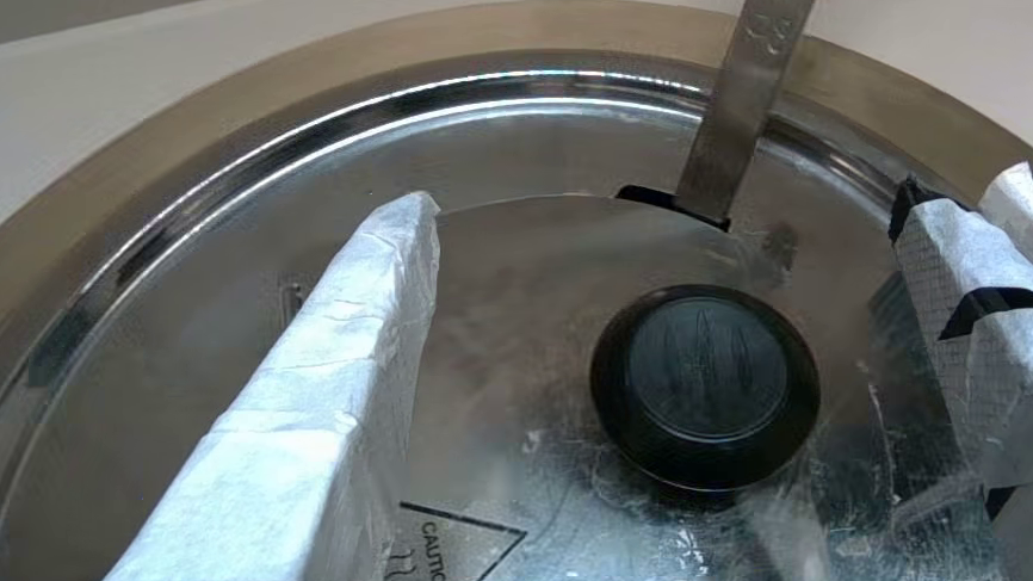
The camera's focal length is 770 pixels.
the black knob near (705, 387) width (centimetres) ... 4.4
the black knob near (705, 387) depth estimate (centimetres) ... 14.9
